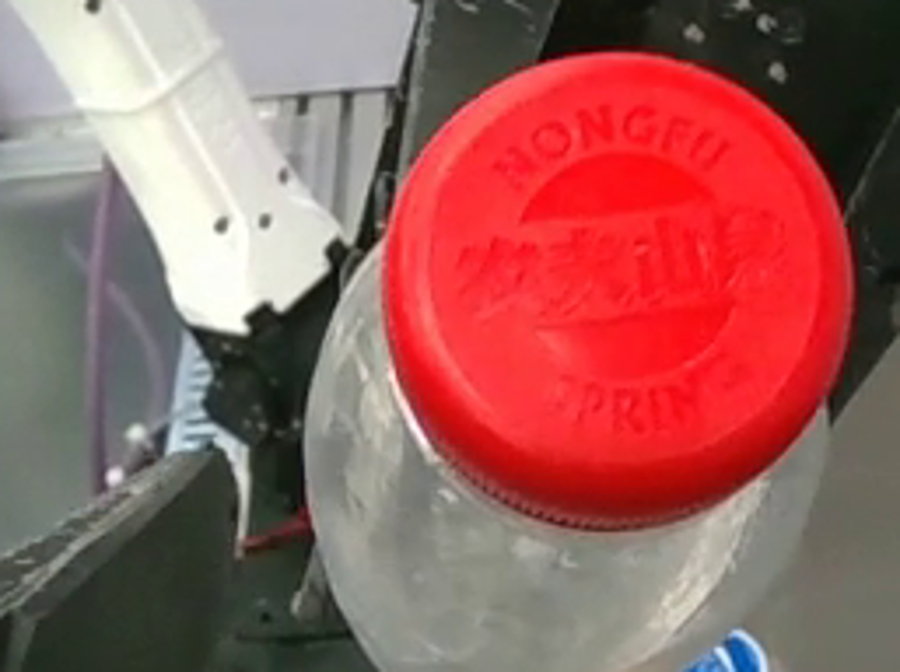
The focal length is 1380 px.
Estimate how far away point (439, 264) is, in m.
0.092
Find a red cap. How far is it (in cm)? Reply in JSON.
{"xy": [614, 239], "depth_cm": 9.2}
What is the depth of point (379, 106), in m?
0.912
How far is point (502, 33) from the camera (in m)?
0.204
